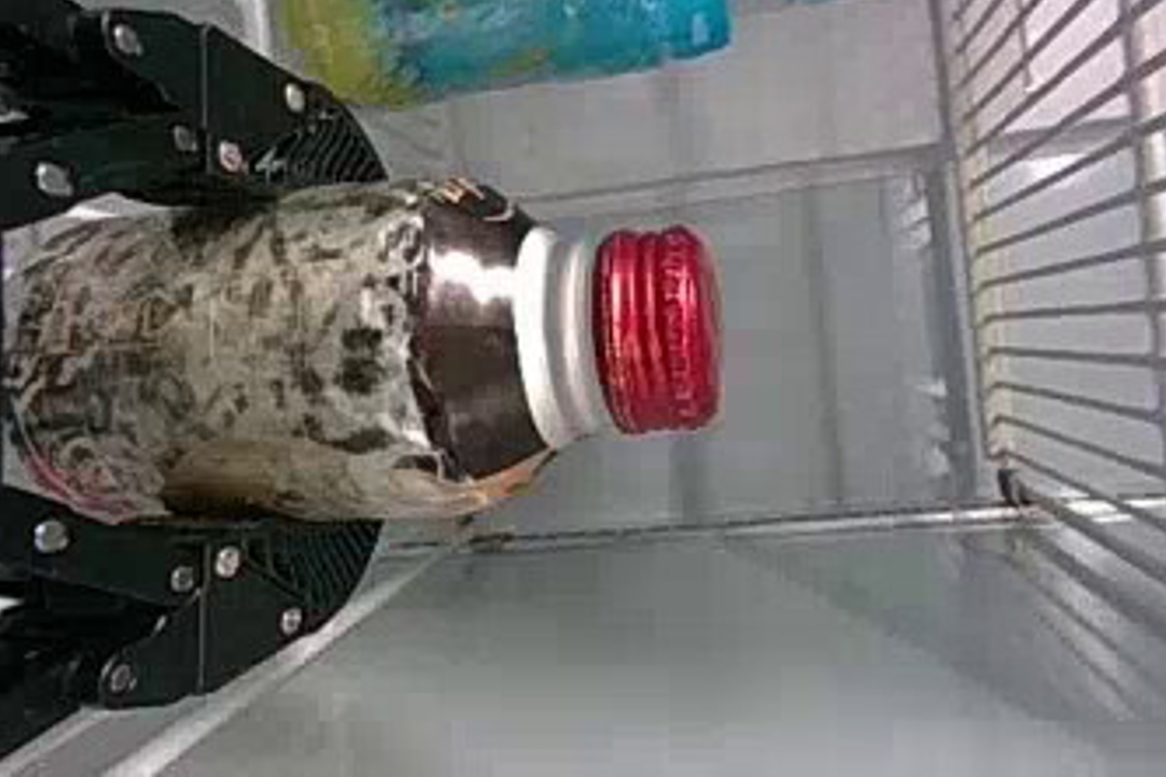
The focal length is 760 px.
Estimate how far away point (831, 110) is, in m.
0.402
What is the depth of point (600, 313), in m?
0.140
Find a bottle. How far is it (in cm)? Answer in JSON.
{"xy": [323, 358], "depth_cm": 13.1}
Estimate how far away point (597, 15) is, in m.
0.260
